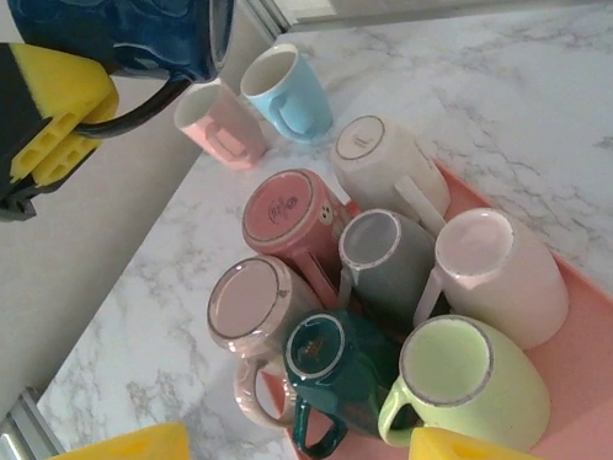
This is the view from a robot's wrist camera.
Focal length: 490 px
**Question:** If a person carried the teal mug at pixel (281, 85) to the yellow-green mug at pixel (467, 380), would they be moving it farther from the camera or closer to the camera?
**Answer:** closer

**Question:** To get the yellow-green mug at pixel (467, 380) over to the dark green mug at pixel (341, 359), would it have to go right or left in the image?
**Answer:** left

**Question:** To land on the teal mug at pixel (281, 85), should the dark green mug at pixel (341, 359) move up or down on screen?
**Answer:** up

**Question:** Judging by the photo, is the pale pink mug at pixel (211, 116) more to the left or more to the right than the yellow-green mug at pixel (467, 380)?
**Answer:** left

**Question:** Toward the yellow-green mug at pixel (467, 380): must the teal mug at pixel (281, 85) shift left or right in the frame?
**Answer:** right

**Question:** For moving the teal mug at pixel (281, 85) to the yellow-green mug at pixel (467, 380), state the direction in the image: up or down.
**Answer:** down

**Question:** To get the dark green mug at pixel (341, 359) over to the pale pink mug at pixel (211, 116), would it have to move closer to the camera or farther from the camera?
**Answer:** farther

